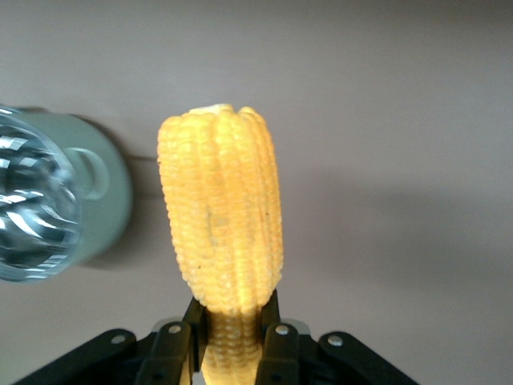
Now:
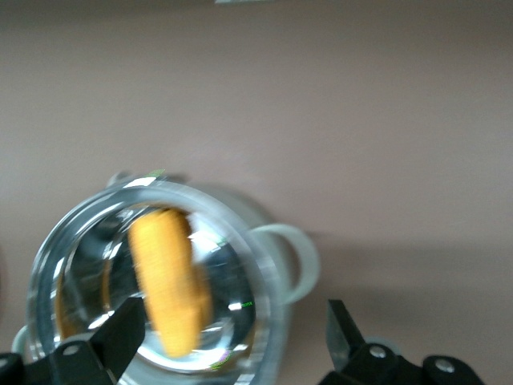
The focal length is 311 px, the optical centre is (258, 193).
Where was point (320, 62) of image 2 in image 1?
[162, 21]
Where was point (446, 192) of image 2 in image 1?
hidden
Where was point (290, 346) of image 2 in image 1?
[142, 237]
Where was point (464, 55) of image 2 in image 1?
[271, 23]
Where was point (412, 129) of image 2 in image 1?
[229, 82]
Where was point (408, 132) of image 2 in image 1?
[225, 85]
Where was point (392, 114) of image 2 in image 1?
[215, 69]
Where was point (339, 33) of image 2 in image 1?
out of view
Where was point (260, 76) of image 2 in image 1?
[117, 30]
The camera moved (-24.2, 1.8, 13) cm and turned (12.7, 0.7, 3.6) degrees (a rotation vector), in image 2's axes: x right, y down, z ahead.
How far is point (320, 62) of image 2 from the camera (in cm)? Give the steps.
In image 1: (162, 21)
Lens distortion: small
Without the rotation = (162, 21) rotated by (-12.7, -0.7, -3.6) degrees = (159, 108)
Shift in x = 159 − 320 = -161 px
Pixels from centre = 159 − 258 = -99 px
Depth = (focal length × move right − pixels from centre × move ahead) / shift = (311 × (-24.2) − (-99) × 13) / (-161) = (-7526.2 − (-1287)) / (-161) = -6239.2 / (-161) = 38.8 cm
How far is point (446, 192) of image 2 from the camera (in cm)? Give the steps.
In image 1: hidden, so can't triangulate
Depth ≈ 36.3 cm
